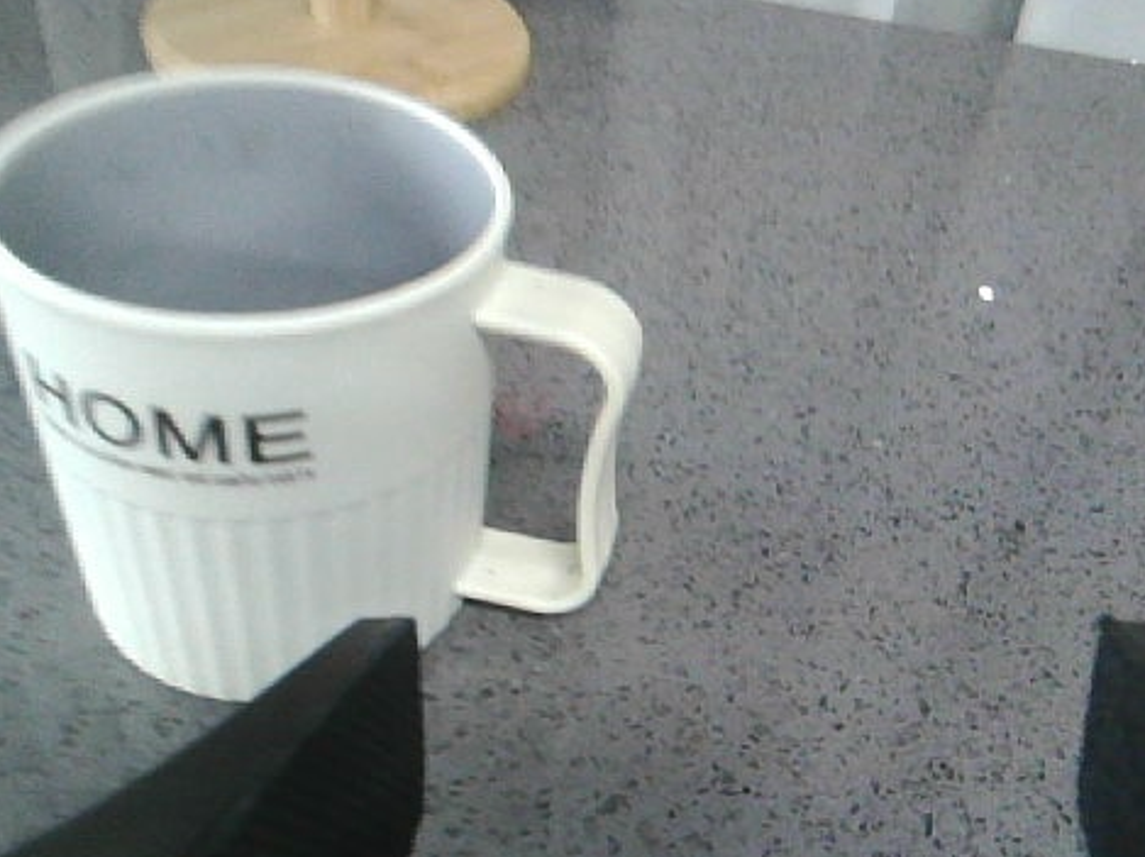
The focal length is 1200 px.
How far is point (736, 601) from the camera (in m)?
0.276
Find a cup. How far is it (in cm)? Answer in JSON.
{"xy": [255, 284], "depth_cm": 25.5}
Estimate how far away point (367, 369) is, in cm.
18.8
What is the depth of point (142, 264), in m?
0.235
